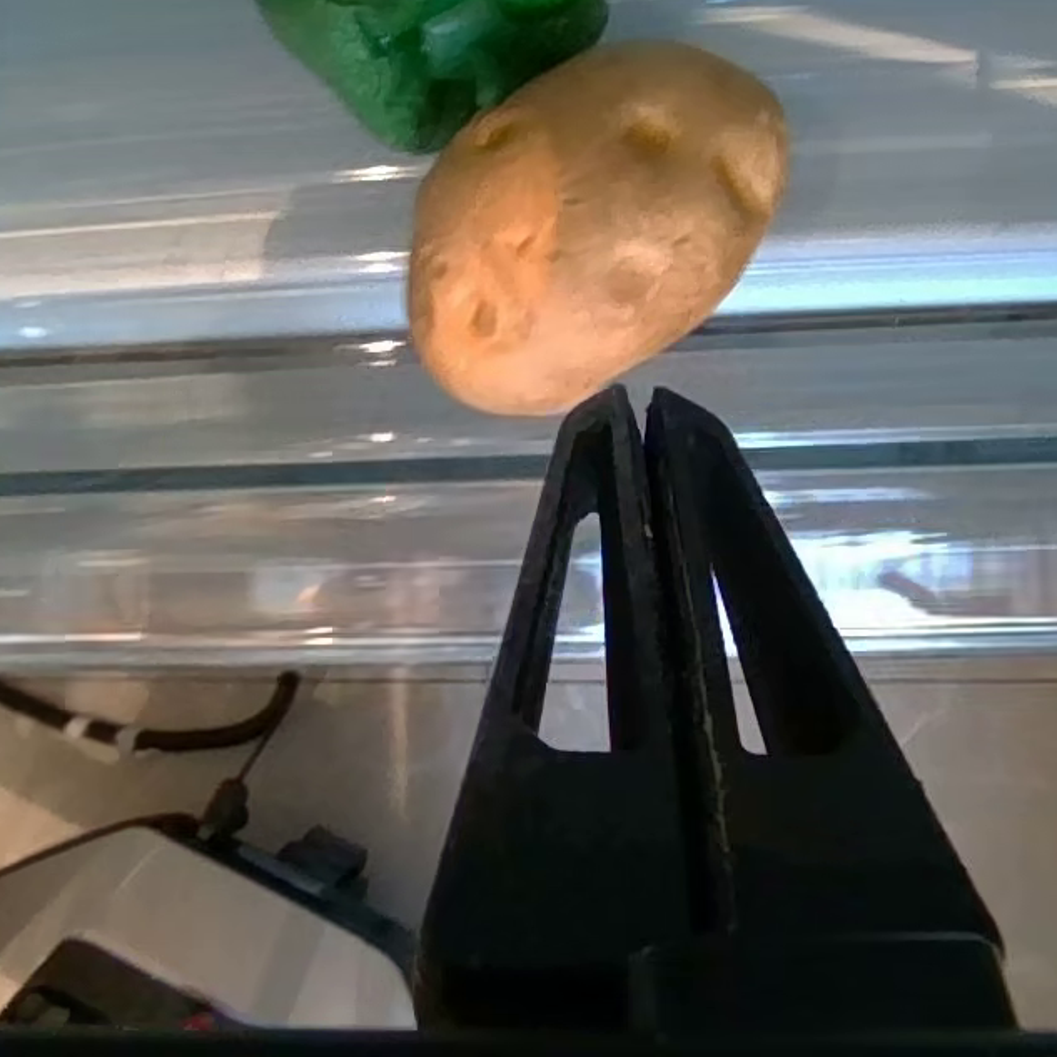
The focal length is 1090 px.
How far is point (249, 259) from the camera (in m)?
0.300
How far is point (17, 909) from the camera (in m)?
0.919
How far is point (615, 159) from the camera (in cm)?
22.2
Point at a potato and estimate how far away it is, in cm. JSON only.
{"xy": [601, 191], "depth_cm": 22.1}
